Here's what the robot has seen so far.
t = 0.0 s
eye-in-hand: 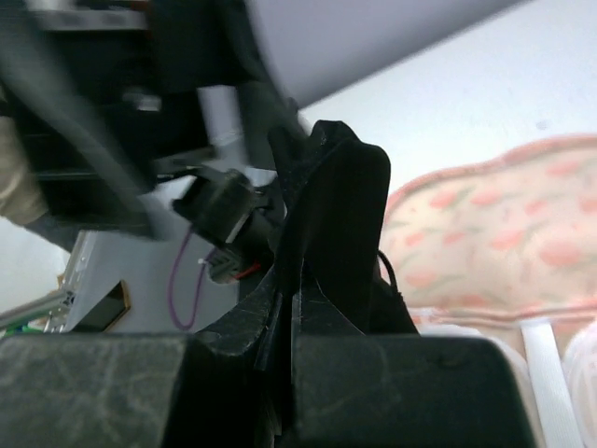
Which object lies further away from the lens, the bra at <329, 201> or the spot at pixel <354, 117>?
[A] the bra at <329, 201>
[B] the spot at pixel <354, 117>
[B]
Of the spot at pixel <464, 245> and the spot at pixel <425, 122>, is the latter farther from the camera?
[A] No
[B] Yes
[B]
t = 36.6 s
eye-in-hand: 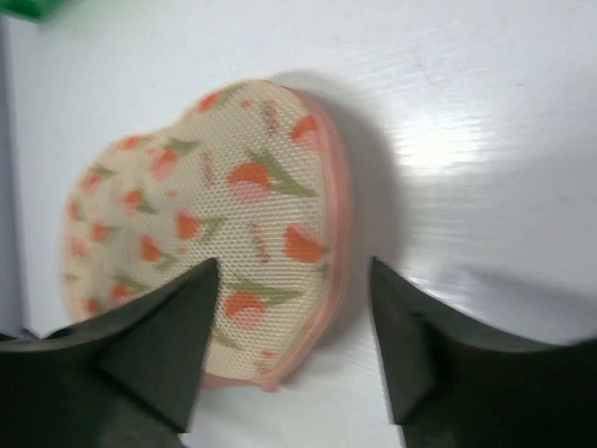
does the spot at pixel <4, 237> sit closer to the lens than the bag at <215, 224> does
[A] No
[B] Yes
[A]
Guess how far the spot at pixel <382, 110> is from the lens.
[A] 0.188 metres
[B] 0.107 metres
[A]
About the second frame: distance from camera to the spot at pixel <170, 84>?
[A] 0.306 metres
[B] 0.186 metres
[A]
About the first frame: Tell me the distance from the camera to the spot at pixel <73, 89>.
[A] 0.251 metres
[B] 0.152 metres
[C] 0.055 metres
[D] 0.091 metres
[B]
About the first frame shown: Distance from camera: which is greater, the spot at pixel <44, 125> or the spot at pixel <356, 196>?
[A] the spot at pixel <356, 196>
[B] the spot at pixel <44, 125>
[B]
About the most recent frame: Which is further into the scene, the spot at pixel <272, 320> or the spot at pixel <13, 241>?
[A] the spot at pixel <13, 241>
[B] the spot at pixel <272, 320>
[A]
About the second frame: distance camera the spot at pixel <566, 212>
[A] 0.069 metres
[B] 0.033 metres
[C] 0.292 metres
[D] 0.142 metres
[D]
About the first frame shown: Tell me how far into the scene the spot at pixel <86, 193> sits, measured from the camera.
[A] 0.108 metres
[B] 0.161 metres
[B]
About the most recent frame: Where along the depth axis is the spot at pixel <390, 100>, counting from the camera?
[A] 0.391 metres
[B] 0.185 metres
[B]
